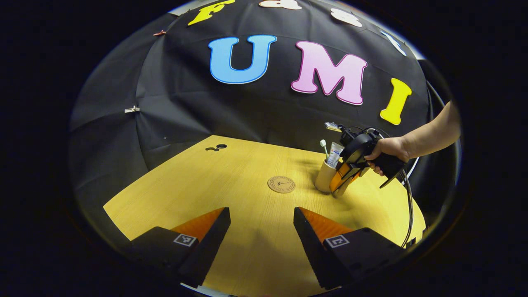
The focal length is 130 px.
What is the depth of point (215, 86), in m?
0.54
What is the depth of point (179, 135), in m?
0.65
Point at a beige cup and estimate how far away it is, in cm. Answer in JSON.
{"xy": [324, 177], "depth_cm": 36.4}
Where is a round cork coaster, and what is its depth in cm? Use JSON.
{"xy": [281, 184], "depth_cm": 40.3}
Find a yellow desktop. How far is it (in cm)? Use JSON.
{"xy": [231, 181], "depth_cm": 39.2}
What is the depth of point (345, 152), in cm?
27.1
